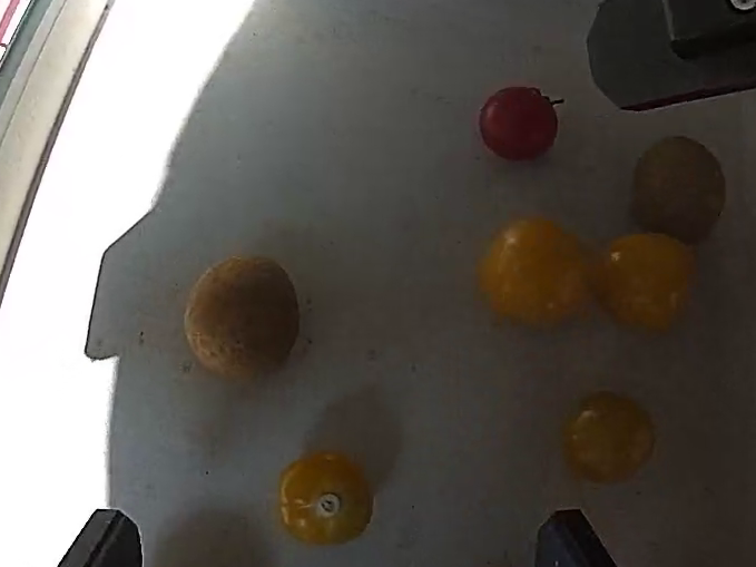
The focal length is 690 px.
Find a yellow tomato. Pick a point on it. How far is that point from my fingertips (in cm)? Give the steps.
Where the fingertips would meet: pixel (336, 518), depth ≈ 13.1 cm
Yellow tomato: pixel (327, 501), depth ≈ 12.9 cm
Forward = object depth − fingertip depth = 12.9 − 13.1 = -0.2 cm
Right of the fingertips ≈ -0.2 cm
Down from the fingertips ≈ -0.4 cm
Straight-line distance = √(forward² + right² + down²) = √((-0.2)² + (-0.2)² + (-0.4)²) = 0.5 cm
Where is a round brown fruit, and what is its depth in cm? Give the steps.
Pixel: (241, 320)
Edge pixels: (241, 257), (241, 379)
Apparent size = 379 − 257 = 122 px
Actual size ≈ 2.5 cm
Depth = focal length × actual size / apparent size = 690 × 2.5 / 122 = 14.1 cm
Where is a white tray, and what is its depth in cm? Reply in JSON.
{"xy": [290, 59], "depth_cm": 17.8}
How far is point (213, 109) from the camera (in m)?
0.173
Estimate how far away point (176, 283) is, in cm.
16.0
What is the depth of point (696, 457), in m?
0.156
